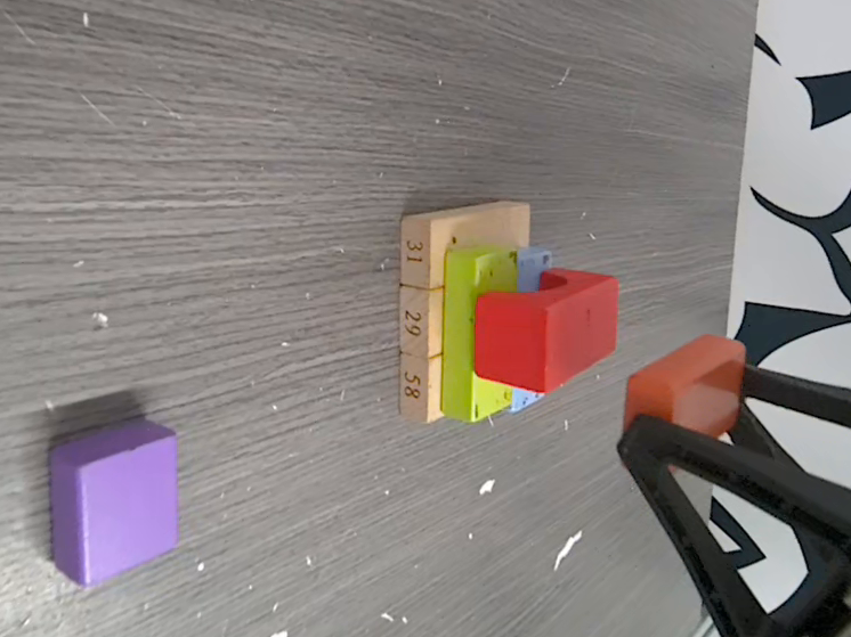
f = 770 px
(1) If the orange block at <683, 389> is struck on the side facing away from the purple cube at <113, 500>, which way does it get knocked from the camera's view, left or right?
Solution: left
(2) If the photo were flipped upside down, which of the orange block at <683, 389> or the purple cube at <113, 500> would end up nearer the bottom edge?
Solution: the orange block
(3) To push the red block at <543, 326> toward the orange block at <683, 389>, should I put my hand on the right or left side of the red block at <543, 326>, as seen from the camera?
Solution: left
(4) To set a block down between the red block at <543, 326> and the purple cube at <113, 500> in the image, which side of the red block at <543, 326> should it go on, left or right?
Solution: left
